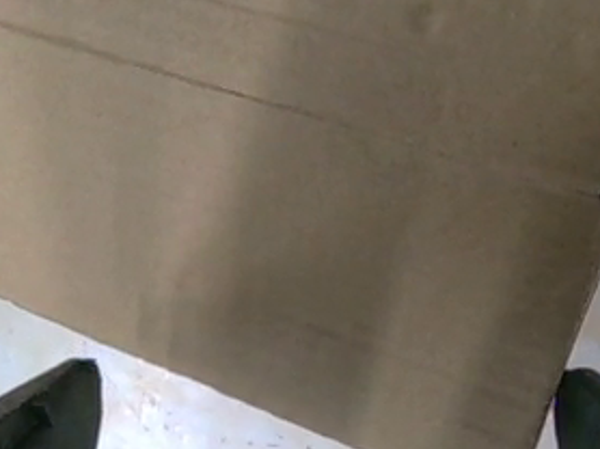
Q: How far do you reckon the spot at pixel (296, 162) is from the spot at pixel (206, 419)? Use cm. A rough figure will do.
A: It's about 14 centimetres.
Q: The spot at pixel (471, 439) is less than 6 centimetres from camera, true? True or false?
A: false
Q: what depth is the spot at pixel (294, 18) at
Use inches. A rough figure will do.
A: The depth is 5 inches.
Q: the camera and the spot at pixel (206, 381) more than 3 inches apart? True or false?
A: true
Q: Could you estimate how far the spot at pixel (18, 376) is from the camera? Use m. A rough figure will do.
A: Its depth is about 0.28 metres.
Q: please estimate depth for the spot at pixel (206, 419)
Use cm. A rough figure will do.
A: That's 25 centimetres.
